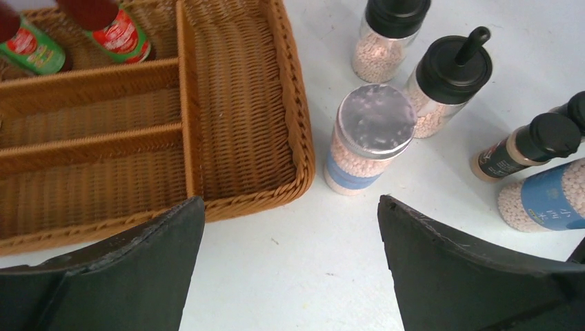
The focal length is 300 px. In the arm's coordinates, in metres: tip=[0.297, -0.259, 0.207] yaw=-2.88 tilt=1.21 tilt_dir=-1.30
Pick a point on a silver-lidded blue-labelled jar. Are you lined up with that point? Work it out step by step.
Silver-lidded blue-labelled jar: pixel (377, 116)
Going straight down, the gripper lands at: (299, 238)
Gap right in the picture ~ 0.060 m
Gap up in the picture ~ 0.071 m
Picture right, in the arm's axes = (cos(yaw), sin(yaw)) = (cos(-2.88), sin(-2.88)) = (-0.966, -0.259)
Picture up, in the arm's axes = (-sin(yaw), cos(yaw)) = (0.259, -0.966)
Move = gap right * picture right + gap up * picture up = 0.060 * (-0.966, -0.259) + 0.071 * (0.259, -0.966) = (-0.040, -0.084) m
New position = tip + move = (0.297, -0.259) + (-0.040, -0.084) = (0.257, -0.343) m
Distance to move = sqrt((-0.040)**2 + (-0.084)**2) = 0.093 m
Lined up (within 0.02 m)? 0.093 >= 0.02, so no
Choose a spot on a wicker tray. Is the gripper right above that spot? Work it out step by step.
Wicker tray: pixel (128, 138)
Going straight down, the gripper lands at: (299, 238)
Gap right in the picture ~ -0.181 m
Gap up in the picture ~ 0.101 m
Picture right, in the arm's axes = (cos(yaw), sin(yaw)) = (cos(-2.88), sin(-2.88)) = (-0.966, -0.259)
Picture up, in the arm's axes = (-sin(yaw), cos(yaw)) = (0.259, -0.966)
Move = gap right * picture right + gap up * picture up = -0.181 * (-0.966, -0.259) + 0.101 * (0.259, -0.966) = (0.201, -0.051) m
New position = tip + move = (0.297, -0.259) + (0.201, -0.051) = (0.498, -0.310) m
Distance to move = sqrt(0.201**2 + (-0.051)**2) = 0.207 m
Lined up (within 0.02 m)? 0.207 >= 0.02, so no
